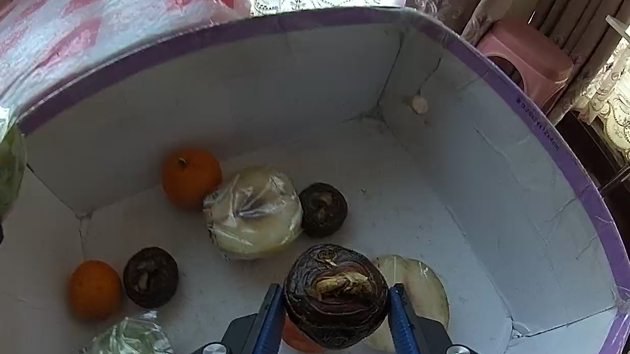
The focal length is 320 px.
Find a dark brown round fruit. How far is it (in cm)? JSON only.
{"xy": [335, 295], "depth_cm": 10.6}
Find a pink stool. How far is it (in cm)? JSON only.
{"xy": [543, 67], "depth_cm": 69.3}
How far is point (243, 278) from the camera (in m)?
0.20
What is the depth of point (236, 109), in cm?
20.8
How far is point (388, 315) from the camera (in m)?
0.11
